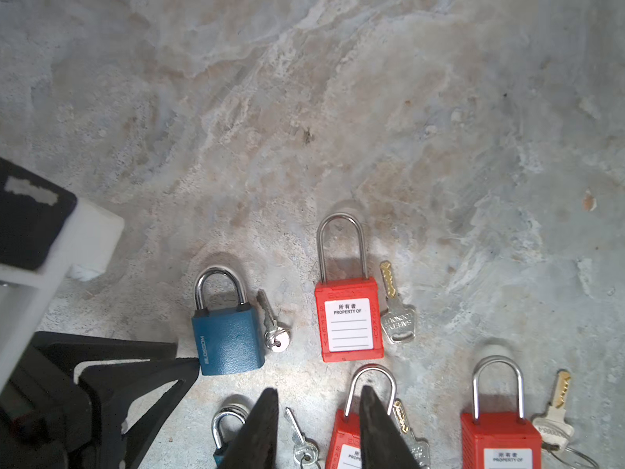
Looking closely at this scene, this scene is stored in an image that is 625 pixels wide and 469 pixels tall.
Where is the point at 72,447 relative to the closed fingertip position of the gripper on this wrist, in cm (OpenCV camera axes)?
(-9.1, 1.9, 0.4)

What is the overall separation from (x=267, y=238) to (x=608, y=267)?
21.5 centimetres

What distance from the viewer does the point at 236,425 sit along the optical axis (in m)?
0.19

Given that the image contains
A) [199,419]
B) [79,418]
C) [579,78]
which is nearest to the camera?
[79,418]

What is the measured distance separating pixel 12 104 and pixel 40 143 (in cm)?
3.3

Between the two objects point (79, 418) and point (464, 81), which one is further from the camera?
point (464, 81)

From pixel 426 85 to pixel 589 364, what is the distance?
0.20 m

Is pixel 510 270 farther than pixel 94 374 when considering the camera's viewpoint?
Yes

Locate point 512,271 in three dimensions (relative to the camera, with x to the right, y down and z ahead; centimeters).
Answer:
(12.8, 2.3, 16.7)

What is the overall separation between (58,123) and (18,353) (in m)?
0.17

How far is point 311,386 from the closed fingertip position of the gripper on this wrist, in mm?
106

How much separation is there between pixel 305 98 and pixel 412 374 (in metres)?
0.19

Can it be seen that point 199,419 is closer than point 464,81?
No

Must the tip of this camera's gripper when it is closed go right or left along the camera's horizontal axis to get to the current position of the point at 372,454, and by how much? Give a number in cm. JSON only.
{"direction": "right", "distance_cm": 1.7}

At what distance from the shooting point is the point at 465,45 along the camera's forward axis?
16.6 centimetres

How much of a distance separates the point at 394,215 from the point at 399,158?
34 mm

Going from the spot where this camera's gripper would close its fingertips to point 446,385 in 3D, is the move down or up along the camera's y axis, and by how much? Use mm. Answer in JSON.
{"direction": "down", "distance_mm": 40}

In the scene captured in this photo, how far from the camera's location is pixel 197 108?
0.18 m

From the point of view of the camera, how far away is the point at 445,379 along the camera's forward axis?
174mm

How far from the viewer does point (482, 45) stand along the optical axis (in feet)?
0.54

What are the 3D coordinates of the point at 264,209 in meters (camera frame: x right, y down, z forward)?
(-0.033, -0.015, 0.183)

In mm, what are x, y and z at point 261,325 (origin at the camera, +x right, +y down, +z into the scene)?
(-37, 62, 187)

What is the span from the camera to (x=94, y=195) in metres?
0.20

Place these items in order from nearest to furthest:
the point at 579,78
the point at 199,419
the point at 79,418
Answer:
the point at 79,418 → the point at 579,78 → the point at 199,419

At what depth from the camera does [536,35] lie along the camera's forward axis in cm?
16.2

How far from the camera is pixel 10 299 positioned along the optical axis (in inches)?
3.55

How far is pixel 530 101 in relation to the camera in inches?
6.42
